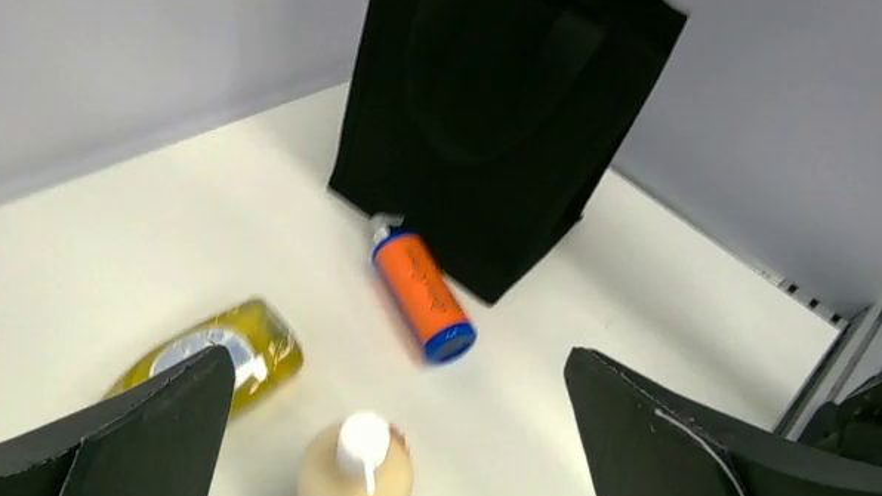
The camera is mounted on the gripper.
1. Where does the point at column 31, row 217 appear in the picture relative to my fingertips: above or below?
Above.
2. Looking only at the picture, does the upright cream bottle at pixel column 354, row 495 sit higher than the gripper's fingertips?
No.
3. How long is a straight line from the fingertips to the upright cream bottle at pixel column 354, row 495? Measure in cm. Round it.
24 cm.
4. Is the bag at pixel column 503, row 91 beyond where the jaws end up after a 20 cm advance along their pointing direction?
Yes.
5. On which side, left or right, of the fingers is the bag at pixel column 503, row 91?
Right.
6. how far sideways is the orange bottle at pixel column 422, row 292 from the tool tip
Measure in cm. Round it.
Right by 1 cm.
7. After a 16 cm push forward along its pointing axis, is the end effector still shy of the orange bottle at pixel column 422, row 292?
Yes.
